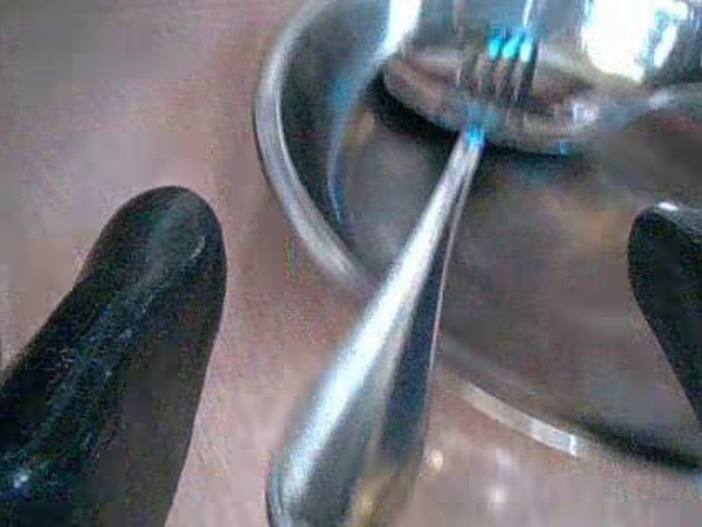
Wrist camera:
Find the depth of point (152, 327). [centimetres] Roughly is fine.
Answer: 7 cm
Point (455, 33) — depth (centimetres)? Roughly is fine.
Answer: 20 cm
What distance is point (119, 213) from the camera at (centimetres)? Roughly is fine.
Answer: 10 cm
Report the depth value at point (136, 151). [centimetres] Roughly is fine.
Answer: 17 cm
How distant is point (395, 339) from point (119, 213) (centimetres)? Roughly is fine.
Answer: 5 cm
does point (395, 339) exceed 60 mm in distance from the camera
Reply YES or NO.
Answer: YES
